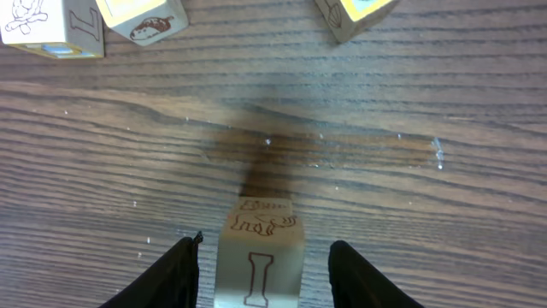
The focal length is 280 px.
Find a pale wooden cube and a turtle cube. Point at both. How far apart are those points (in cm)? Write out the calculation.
Pale wooden cube: at (145, 20), depth ~ 12.8 cm
Turtle cube: at (261, 240), depth ~ 9.3 cm
Offset in the image plane ~ 10.6 cm
Depth offset = 12.8 - 9.3 = 3.5 cm
Total distance = sqrt(offset in the image plane**2 + depth offset**2) = sqrt(10.6**2 + 3.5**2) = 11.2 cm
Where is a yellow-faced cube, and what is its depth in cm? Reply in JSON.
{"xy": [352, 15], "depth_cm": 11.6}
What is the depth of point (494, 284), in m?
0.154
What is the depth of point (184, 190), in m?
0.158
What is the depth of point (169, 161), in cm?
15.7
